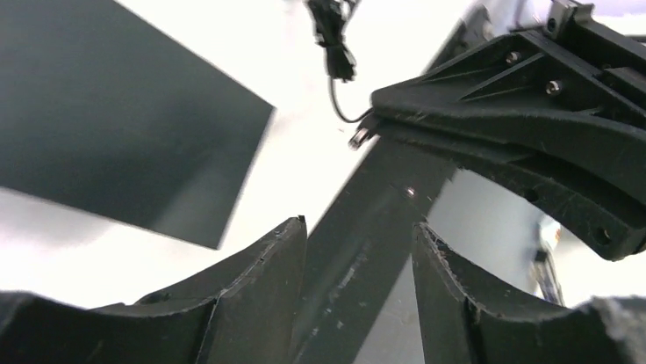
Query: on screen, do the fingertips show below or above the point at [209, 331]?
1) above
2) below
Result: 1
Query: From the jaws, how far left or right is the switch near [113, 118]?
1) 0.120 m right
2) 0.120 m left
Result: 2
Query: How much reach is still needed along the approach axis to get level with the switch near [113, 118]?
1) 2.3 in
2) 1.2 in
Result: 1
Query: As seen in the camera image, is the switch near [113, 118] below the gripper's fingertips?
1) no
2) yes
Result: 1
